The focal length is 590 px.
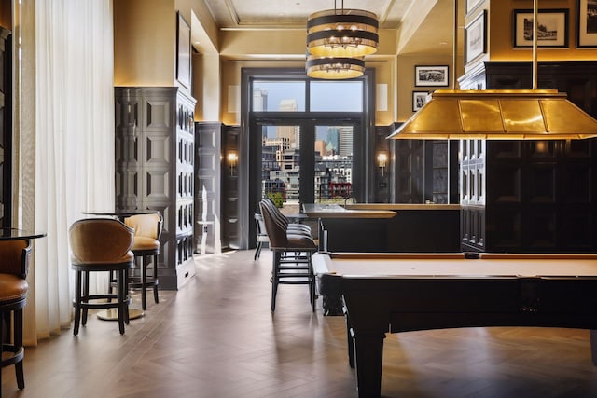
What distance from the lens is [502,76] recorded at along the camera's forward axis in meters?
6.33

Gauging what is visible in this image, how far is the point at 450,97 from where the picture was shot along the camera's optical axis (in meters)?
3.89

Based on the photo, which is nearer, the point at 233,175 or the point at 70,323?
the point at 70,323

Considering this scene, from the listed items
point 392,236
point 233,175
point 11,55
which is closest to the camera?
point 11,55

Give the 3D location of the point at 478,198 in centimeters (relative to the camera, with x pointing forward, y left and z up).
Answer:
(659, -200, 1)

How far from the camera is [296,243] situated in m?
6.30

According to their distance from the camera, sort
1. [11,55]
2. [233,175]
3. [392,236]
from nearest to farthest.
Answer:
[11,55], [392,236], [233,175]

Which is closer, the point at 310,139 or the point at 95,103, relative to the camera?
the point at 95,103

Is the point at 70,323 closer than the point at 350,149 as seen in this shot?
Yes

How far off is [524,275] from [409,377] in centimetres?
114

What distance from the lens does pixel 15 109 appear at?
4770mm

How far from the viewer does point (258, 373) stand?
414 centimetres

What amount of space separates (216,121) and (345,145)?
112 inches

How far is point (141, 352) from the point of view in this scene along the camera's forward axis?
4.69 meters

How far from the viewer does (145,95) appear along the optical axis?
7.69 m

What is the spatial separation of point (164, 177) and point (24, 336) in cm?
328

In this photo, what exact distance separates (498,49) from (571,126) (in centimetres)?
287

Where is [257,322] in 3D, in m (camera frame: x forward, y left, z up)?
(5.79, 0.40, -1.20)

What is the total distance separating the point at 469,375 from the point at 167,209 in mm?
4844

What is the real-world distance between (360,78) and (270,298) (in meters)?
6.91

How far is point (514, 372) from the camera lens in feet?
13.7

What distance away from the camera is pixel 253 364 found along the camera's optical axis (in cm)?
436

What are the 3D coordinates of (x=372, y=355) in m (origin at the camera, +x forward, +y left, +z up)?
(3.42, -0.43, -0.90)
